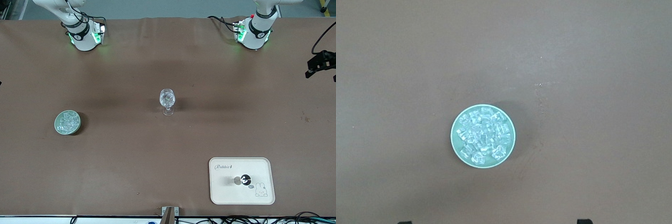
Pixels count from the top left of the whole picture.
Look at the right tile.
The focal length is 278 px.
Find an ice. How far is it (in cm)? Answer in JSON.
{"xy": [482, 136], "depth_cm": 59.3}
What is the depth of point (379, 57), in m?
0.60
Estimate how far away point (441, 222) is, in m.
0.65
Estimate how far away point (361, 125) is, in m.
0.62
